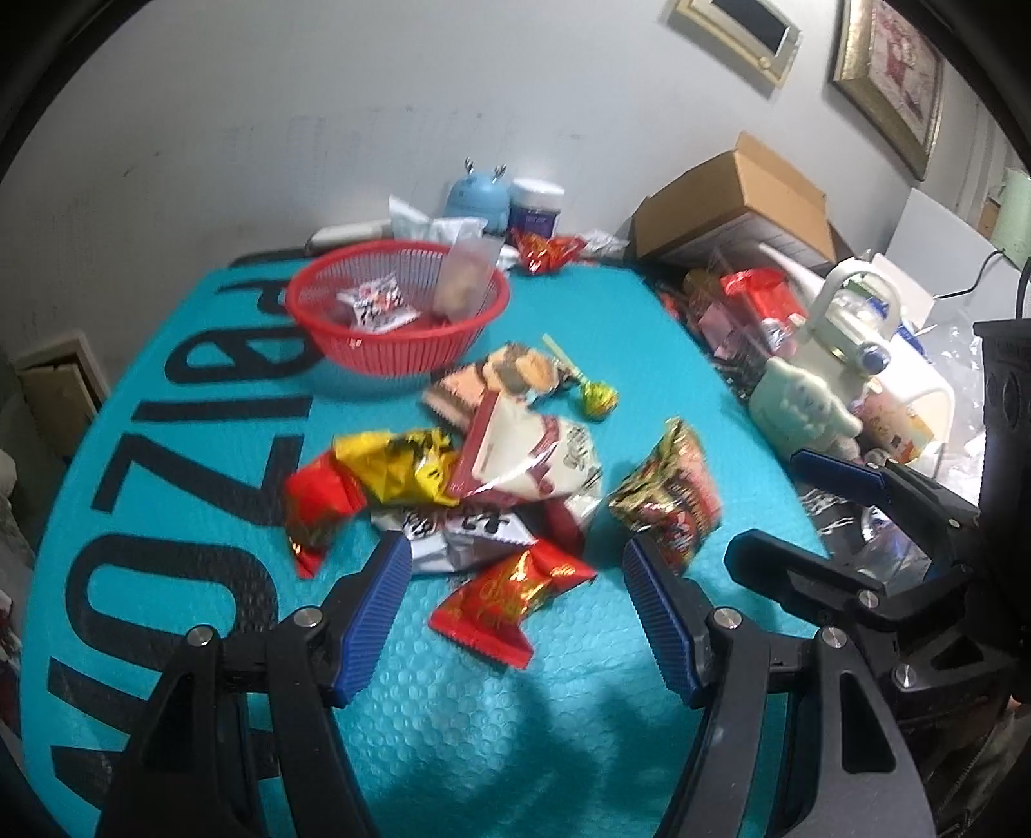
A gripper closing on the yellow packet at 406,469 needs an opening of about 0.033 m.
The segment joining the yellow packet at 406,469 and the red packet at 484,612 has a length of 0.075 m.
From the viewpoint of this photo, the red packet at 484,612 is 0.167 m away.
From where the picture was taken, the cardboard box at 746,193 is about 0.334 m away.
